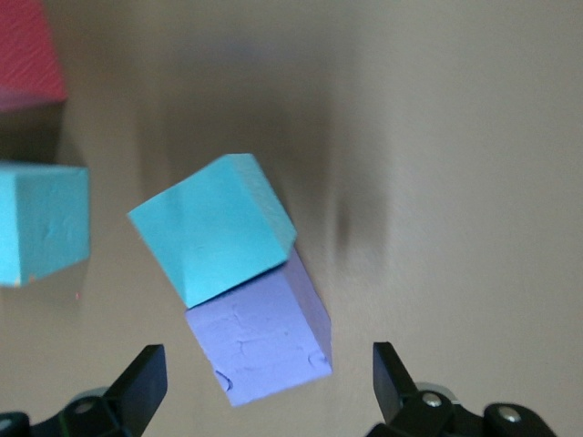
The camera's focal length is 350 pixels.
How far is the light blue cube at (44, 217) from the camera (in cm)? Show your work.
True size ≈ 6.5 cm
Endpoints: (44, 165), (44, 276)
Apparent size = 276 - 165 = 111 px
Distance = focal length · true size / apparent size = 350 · 6.5 / 111 = 20.5 cm
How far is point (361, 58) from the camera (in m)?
0.20
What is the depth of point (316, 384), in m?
0.25
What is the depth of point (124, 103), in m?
0.22
